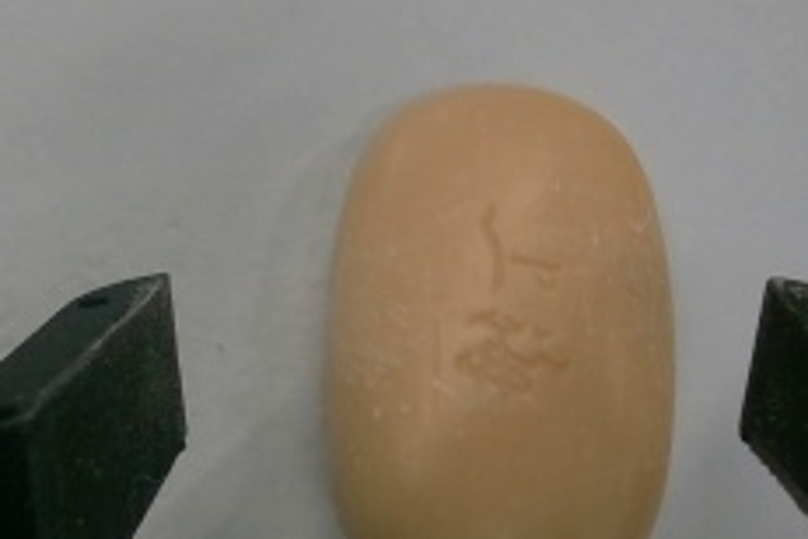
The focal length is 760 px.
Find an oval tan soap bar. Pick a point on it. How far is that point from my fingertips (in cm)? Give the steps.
Where the fingertips would meet: pixel (450, 307), depth ~ 10.8 cm
Oval tan soap bar: pixel (501, 323), depth ~ 11.9 cm
Ahead = object depth - fingertip depth = 11.9 - 10.8 = 1.1 cm
Right of the fingertips ~ 0.9 cm
Down from the fingertips ~ 0.2 cm
Total distance = sqrt(ahead**2 + right**2 + down**2) = sqrt(1.1**2 + 0.9**2 + 0.2**2) = 1.4 cm
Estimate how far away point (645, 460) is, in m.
0.119
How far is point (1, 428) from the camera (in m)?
0.068
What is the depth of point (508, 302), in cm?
12.0
